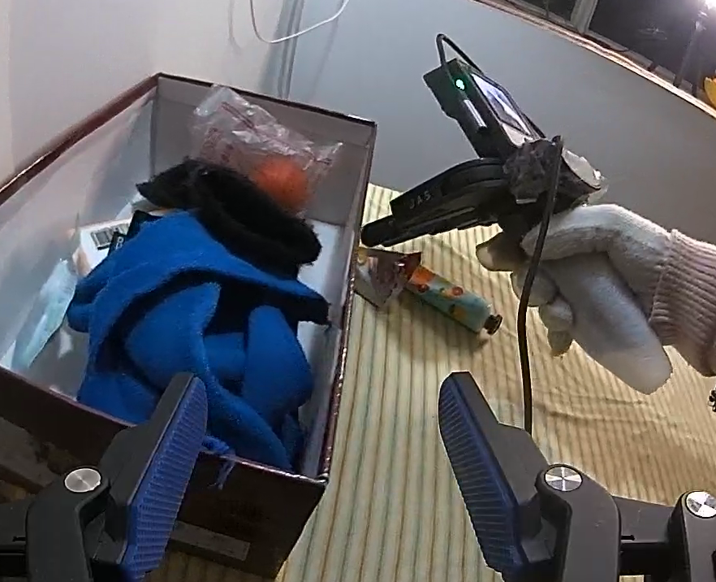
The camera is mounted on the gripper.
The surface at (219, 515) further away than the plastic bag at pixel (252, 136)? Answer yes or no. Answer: no
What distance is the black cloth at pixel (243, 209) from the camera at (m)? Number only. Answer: 0.241
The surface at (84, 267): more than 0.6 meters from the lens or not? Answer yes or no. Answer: no
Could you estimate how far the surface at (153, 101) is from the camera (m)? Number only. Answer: 0.352
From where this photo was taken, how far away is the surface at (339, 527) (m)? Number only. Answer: 0.226
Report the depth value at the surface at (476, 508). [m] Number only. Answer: 0.089
